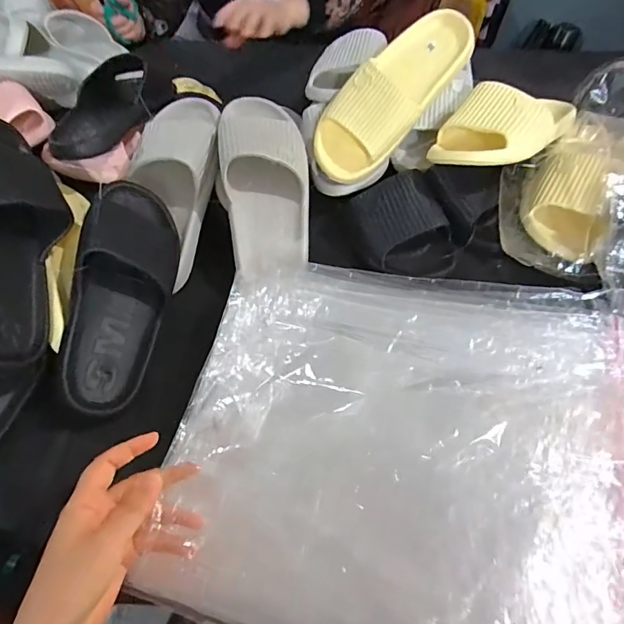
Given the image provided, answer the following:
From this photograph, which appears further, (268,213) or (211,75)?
(211,75)

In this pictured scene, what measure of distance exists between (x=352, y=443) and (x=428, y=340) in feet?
0.403

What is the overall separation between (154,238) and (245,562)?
1.214 feet

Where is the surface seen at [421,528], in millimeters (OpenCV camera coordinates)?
(85, 168, 349)

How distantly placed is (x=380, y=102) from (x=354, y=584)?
0.517 meters

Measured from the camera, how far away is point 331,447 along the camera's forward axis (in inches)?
15.60

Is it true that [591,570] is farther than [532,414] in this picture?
No

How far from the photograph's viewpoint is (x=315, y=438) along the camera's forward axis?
15.77 inches

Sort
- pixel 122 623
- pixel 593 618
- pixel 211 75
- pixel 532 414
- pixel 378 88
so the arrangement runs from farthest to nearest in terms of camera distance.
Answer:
pixel 122 623 > pixel 211 75 > pixel 378 88 > pixel 532 414 > pixel 593 618

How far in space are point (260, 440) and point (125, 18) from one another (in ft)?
3.113

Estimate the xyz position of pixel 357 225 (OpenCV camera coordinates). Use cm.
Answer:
(5.7, -10.7, 57.6)

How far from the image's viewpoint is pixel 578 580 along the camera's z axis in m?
0.317

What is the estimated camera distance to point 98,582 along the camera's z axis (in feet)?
0.961

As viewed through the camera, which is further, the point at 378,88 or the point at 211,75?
the point at 211,75

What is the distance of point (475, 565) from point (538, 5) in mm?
1402

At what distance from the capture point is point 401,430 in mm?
400

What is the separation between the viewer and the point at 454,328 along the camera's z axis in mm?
442

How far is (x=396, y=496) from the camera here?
36.8cm

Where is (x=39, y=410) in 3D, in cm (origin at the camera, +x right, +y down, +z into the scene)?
(-30.0, 10.9, 49.6)

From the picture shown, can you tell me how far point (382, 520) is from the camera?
1.163 ft

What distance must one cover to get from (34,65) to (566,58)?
1.193 metres

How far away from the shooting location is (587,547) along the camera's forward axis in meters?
0.328

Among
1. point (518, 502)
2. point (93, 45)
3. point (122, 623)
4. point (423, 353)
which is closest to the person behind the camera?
point (518, 502)
